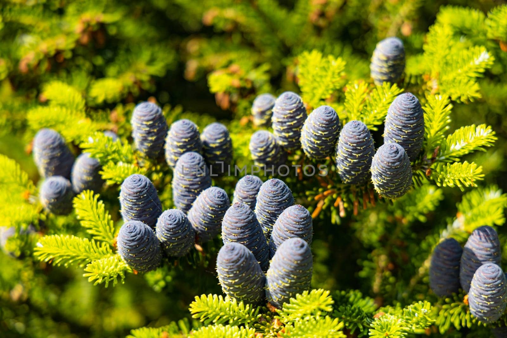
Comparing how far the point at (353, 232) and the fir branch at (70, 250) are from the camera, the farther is the point at (353, 232).
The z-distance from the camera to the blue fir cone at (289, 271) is 19.1 in.
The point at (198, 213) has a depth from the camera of 21.8 in.
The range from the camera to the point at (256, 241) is 20.4 in.
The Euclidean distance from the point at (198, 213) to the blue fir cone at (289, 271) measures 4.1 in.
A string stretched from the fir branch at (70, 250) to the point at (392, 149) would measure 10.4 in.
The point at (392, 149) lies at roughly 20.7 in from the camera.
